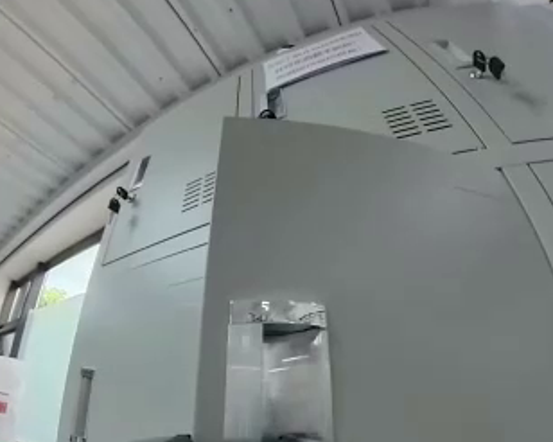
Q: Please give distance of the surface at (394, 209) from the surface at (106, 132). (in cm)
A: 213.5 centimeters.
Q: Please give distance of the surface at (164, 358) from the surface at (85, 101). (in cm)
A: 197.7 centimeters.
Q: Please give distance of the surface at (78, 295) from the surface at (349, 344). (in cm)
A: 238.6 centimeters.
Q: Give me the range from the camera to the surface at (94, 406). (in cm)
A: 23.4 centimeters.
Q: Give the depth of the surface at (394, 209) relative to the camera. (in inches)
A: 6.3 inches.
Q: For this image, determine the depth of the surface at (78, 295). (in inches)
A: 70.3 inches.
